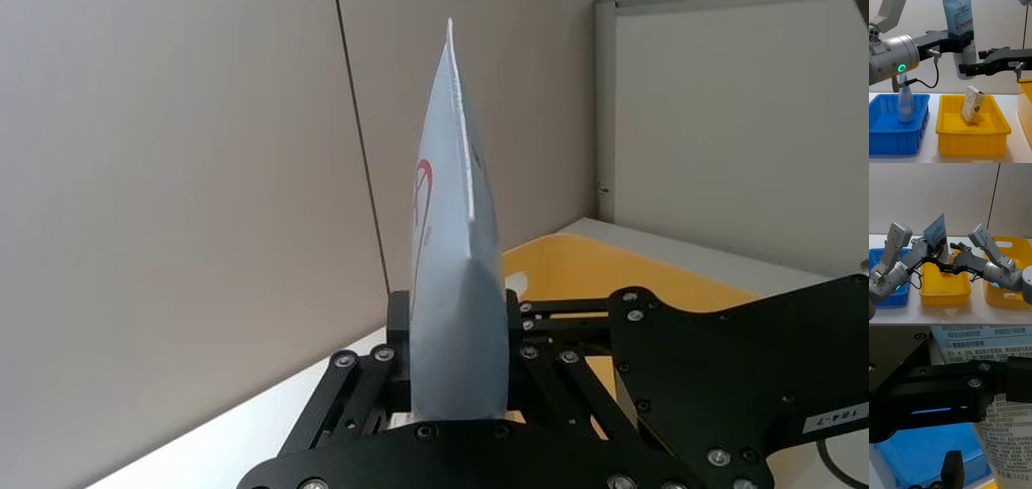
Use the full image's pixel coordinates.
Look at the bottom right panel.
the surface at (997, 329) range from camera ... 11cm
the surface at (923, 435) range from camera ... 49cm
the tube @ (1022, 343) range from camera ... 11cm
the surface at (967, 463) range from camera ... 38cm
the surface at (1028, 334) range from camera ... 10cm
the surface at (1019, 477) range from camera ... 16cm
